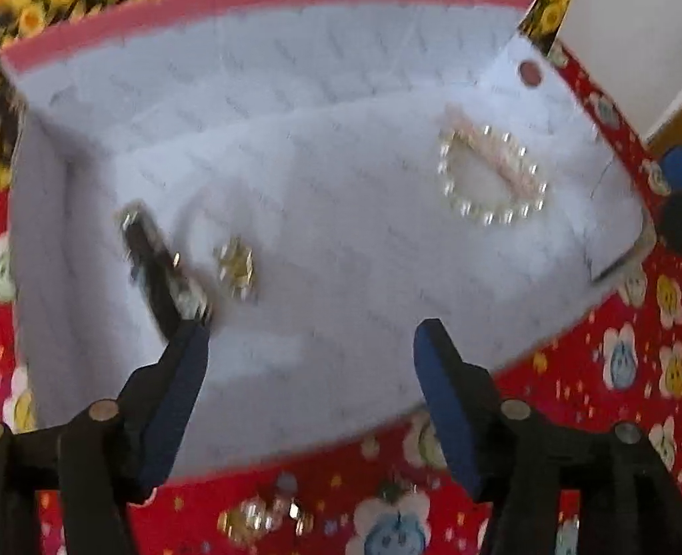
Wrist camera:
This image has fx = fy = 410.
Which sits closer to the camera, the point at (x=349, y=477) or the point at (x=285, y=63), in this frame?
the point at (x=349, y=477)
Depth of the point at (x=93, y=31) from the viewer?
about 11.5 cm
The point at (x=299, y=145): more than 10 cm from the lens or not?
yes
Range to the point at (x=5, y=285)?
about 15.3 cm
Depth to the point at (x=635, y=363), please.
about 19.7 cm
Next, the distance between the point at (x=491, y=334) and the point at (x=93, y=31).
about 21.9 cm
